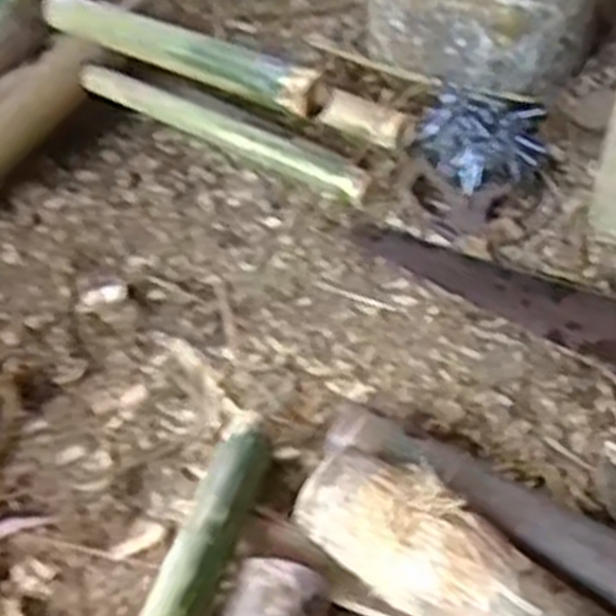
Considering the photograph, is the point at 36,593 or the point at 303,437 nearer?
the point at 36,593

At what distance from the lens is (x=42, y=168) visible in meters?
1.130

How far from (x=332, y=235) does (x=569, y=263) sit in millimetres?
231

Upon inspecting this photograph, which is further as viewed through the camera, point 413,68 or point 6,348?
point 413,68

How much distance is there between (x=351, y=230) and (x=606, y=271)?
9.82 inches

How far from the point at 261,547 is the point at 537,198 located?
0.456 meters

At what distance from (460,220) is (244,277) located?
21.6cm

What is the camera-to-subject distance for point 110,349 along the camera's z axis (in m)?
0.971

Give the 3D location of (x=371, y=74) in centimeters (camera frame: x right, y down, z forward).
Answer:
(7.1, -26.3, 118.6)

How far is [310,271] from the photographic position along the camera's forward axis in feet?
3.365

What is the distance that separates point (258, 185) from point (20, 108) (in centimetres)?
25.4

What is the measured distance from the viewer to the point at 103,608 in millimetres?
794

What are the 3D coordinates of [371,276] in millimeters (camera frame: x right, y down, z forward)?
(60, -30, 1014)

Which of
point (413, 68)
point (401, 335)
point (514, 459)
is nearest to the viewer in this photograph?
point (514, 459)

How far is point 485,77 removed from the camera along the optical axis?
3.702 ft

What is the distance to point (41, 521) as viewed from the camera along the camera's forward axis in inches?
33.17

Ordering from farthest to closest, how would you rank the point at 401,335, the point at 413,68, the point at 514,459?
the point at 413,68 → the point at 401,335 → the point at 514,459

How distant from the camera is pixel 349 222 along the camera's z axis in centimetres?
106.0

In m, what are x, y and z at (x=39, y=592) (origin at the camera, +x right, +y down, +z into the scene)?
(-0.192, 0.203, 0.805)

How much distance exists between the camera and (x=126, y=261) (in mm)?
1040

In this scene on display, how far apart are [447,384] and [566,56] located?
16.61 inches

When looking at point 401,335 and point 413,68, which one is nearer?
point 401,335

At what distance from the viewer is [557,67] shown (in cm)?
112.4
